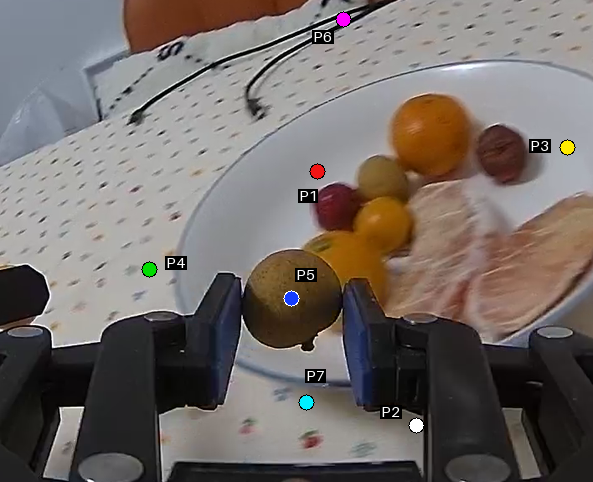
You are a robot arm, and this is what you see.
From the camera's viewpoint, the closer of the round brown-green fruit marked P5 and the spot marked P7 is the round brown-green fruit marked P5.
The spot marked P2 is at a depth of 21 cm.
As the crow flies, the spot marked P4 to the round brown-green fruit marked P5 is 23 cm.
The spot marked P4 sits 35 cm from the camera.
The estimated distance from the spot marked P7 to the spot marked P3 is 16 cm.
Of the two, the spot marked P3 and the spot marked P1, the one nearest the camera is the spot marked P3.
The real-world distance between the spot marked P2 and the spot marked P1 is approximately 16 cm.
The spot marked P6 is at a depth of 57 cm.
